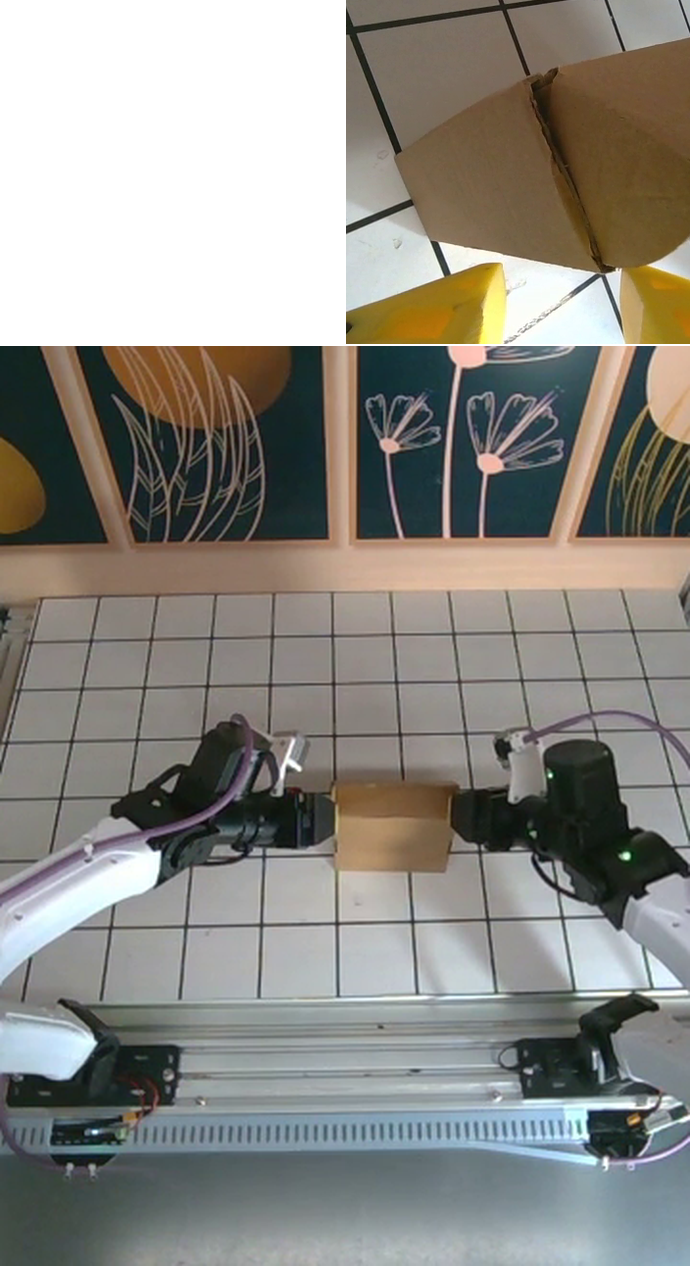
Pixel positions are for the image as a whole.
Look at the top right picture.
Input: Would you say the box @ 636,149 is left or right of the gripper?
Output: Right.
